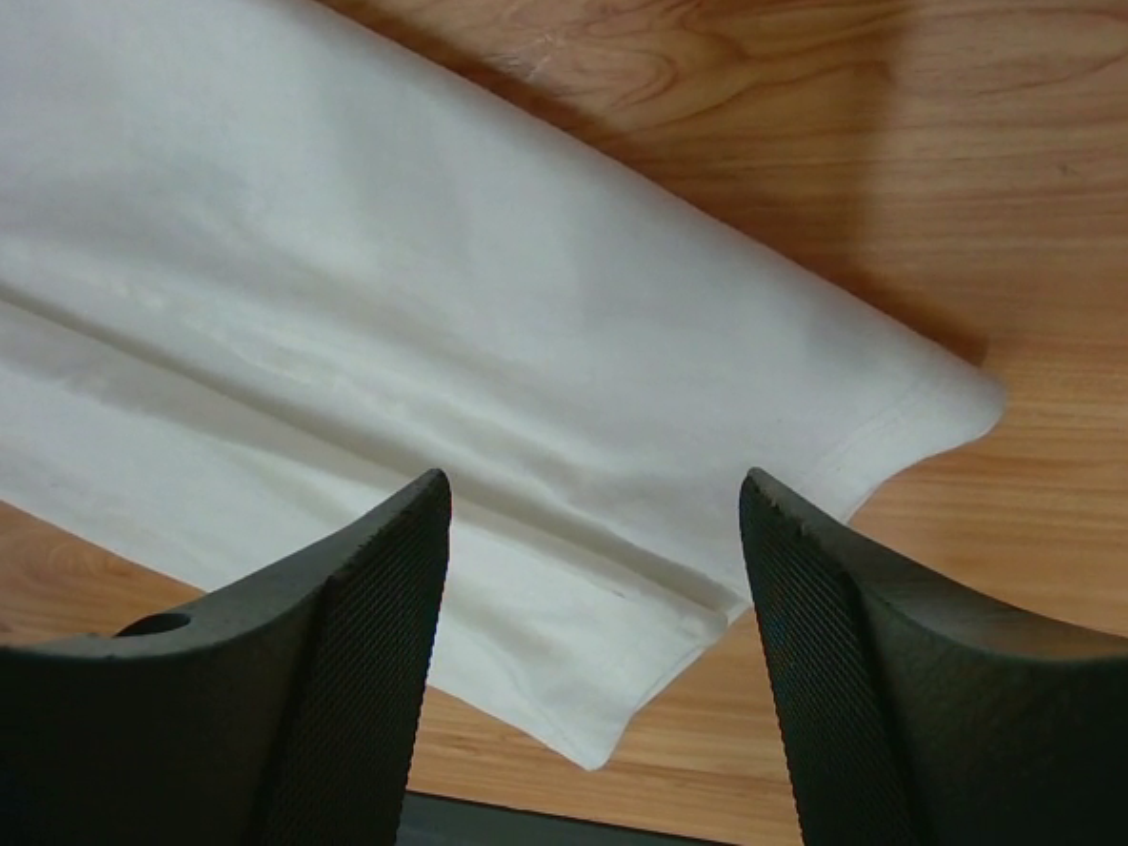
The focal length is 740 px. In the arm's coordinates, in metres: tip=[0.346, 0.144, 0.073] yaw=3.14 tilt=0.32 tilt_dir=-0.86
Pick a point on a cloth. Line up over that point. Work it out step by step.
Cloth: at (307, 275)
Going straight down, the gripper lands at: (642, 343)
Error right in the image ~ -0.093 m
Error up in the image ~ 0.011 m
Image right, in the arm's axes = (cos(yaw), sin(yaw)) = (cos(3.14), sin(3.14)) = (-1.000, 0.002)
Image up, in the arm's axes = (-sin(yaw), cos(yaw)) = (-0.002, -1.000)
Move = error right * image right + error up * image up = -0.093 * (-1.000, 0.002) + 0.011 * (-0.002, -1.000) = (0.093, -0.011) m
Goal = tip + move = (0.346, 0.144) + (0.093, -0.011) = (0.439, 0.133) m
Distance to move = sqrt(0.093**2 + (-0.011)**2) = 0.094 m
Lined up already (within 0.02 m)? 0.094 >= 0.02, so no
